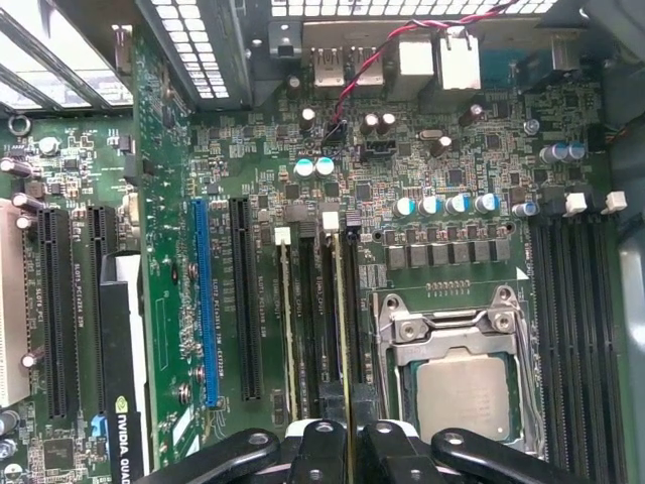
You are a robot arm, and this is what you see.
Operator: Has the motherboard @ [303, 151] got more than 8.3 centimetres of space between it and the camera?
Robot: Yes.
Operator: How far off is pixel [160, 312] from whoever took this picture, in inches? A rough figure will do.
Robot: 5 inches.
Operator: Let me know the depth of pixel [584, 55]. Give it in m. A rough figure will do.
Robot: 0.19 metres.
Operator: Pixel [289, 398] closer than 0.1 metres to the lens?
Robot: No.
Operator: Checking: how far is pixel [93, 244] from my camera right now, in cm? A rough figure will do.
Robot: 17 centimetres.
